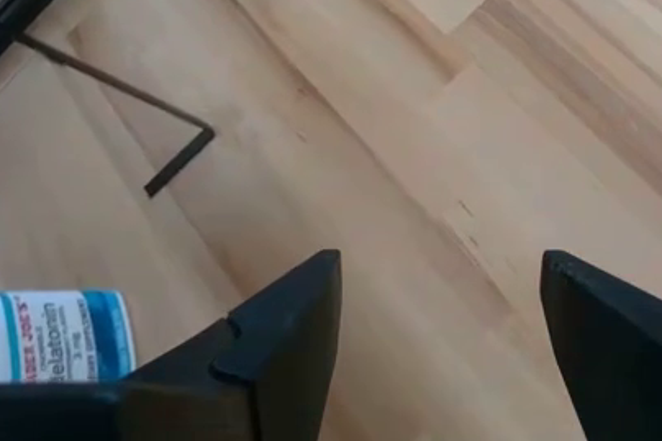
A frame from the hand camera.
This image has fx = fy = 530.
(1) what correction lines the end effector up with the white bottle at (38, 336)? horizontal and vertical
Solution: Left: 5.4 inches, down: 2.4 inches.
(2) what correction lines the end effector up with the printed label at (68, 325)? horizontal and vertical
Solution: Left: 5.3 inches, down: 2.6 inches.
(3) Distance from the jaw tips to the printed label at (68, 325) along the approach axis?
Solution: 2.7 inches.
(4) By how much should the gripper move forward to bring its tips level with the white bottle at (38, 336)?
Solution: 2.3 inches.
